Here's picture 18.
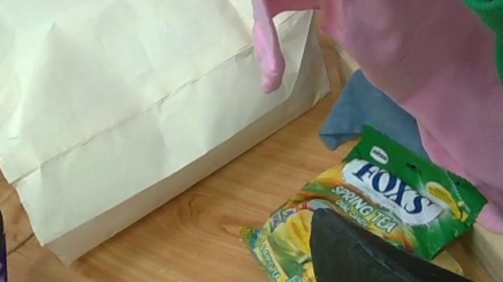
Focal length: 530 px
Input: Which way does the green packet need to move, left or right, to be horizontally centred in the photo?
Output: left
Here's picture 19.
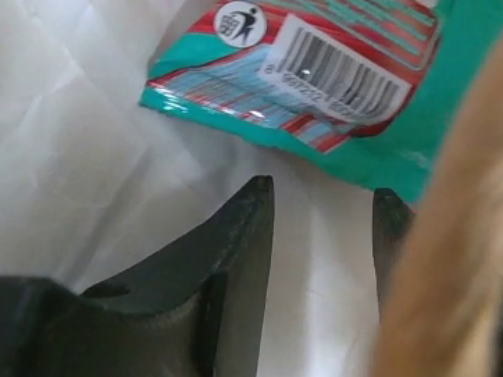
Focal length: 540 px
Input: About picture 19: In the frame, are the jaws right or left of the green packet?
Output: left
